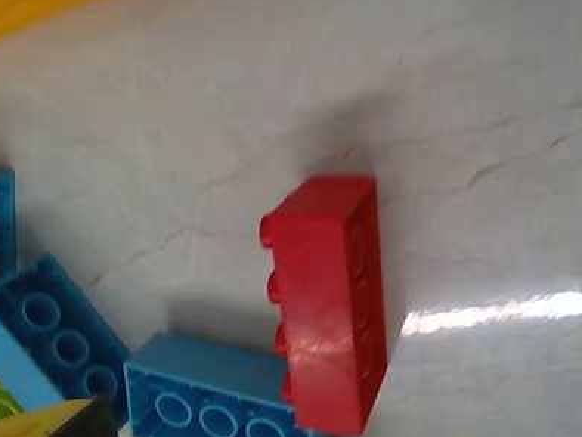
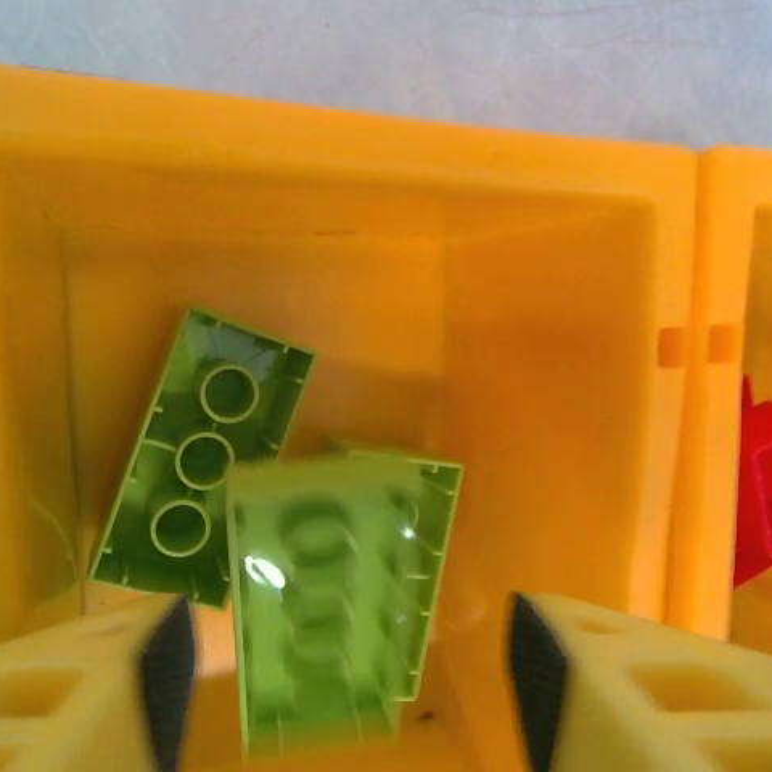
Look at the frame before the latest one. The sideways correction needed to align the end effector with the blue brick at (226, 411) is 0.04 m left.
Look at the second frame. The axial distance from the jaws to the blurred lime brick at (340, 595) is 0.03 m.
